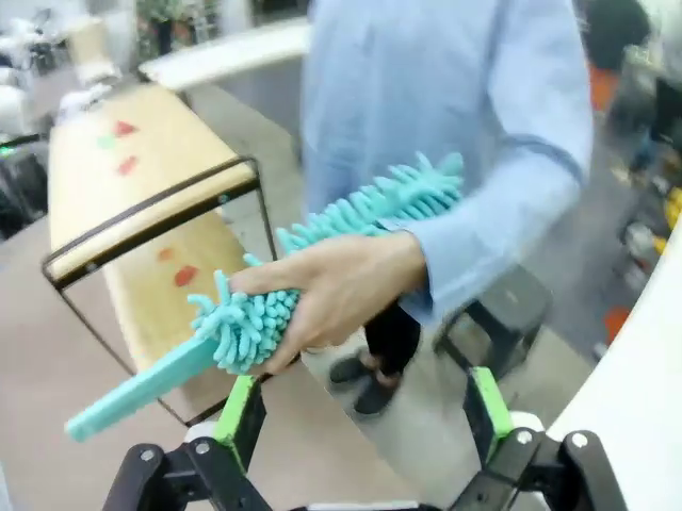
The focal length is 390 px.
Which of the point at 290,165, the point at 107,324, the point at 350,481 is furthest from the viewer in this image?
the point at 290,165

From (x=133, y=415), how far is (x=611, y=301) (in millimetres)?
2010

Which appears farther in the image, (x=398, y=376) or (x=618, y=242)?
(x=618, y=242)

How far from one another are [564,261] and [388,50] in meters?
1.768

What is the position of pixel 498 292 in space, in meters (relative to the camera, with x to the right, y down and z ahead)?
(0.523, 0.087, 1.191)

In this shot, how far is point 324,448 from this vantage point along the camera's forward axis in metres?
0.488

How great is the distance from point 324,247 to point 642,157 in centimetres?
314.0

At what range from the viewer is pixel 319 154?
65.8 centimetres

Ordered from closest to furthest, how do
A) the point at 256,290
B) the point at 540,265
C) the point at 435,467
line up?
the point at 256,290 → the point at 435,467 → the point at 540,265

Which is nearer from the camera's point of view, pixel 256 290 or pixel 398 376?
pixel 256 290

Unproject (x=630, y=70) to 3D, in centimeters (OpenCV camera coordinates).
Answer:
(231.7, -155.3, 213.7)

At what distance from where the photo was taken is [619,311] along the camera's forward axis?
1.533 metres

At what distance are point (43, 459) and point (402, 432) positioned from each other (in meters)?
1.160

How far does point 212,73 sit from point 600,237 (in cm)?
226.4

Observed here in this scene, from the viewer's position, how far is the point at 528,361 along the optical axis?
141.6 centimetres

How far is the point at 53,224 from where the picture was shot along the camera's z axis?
303 millimetres

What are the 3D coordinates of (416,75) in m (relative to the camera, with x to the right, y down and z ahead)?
(0.103, -0.255, 0.464)

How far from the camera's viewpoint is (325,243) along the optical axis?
26.4cm

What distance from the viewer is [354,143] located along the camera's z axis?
600 millimetres

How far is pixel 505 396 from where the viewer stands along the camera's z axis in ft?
4.365

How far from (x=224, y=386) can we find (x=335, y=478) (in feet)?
0.714

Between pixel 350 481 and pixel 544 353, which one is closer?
pixel 350 481

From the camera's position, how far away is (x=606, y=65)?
2.341 meters
